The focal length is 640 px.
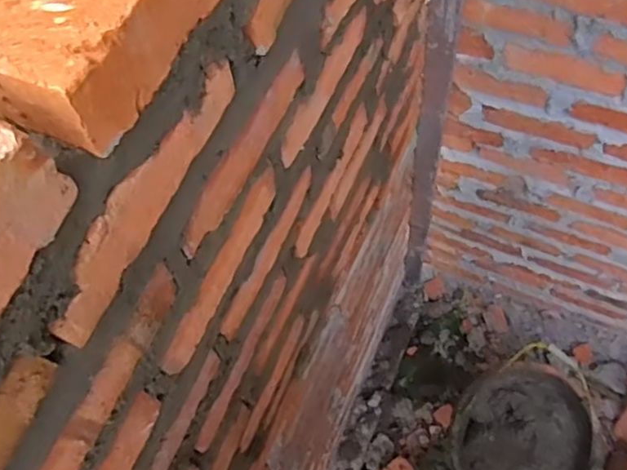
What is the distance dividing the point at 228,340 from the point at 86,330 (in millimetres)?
197

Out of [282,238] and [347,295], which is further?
[347,295]

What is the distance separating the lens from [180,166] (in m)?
0.32

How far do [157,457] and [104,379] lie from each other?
0.391 ft

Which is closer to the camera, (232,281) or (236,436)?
(232,281)

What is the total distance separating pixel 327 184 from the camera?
581 millimetres

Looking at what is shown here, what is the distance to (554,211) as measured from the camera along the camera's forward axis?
3.478ft

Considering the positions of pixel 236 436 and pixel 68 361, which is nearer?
pixel 68 361

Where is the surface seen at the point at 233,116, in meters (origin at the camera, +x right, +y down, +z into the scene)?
(-0.045, -0.067, 0.356)

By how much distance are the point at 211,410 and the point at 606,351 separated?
111.0 cm

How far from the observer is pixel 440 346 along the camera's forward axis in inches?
55.62

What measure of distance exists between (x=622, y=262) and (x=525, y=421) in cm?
34.2

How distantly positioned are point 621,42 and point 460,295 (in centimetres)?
80.8

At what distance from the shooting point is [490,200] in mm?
1108

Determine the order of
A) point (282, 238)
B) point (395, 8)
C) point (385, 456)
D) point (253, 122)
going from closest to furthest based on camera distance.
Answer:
1. point (253, 122)
2. point (282, 238)
3. point (395, 8)
4. point (385, 456)

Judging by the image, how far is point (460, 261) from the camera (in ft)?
4.46

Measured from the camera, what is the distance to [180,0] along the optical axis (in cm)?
26.6

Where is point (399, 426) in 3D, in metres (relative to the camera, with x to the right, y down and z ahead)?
(0.183, 0.404, 1.355)

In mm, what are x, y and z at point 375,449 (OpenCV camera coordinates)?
(131, 445, 1336)

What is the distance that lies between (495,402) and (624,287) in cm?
32.2

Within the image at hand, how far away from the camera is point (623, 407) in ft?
4.25

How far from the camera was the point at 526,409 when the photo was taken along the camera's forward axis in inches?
46.84

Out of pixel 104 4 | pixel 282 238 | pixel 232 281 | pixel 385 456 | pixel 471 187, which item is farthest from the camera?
pixel 385 456
